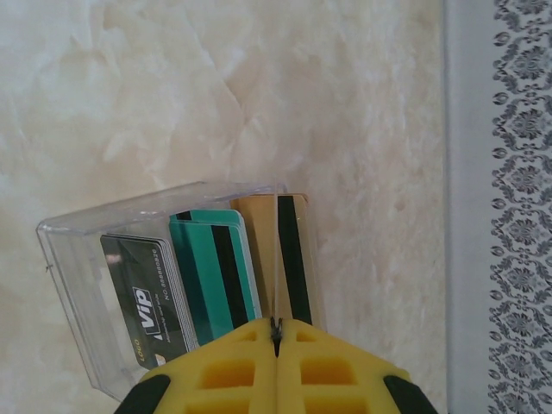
- How far back from the lens is point (118, 271), in mm? Number only.
= 187
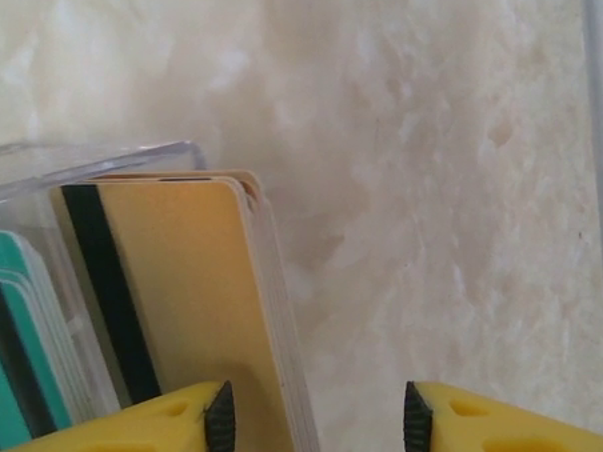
- How far back from the lens is point (574, 400), in mm? Number only.
= 339
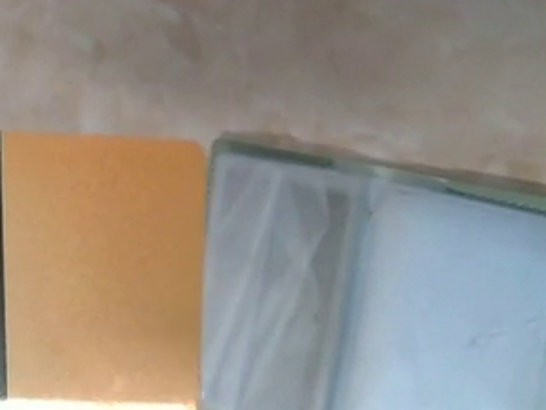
- How far back from the lens is point (310, 403), in mm? Number only.
= 245
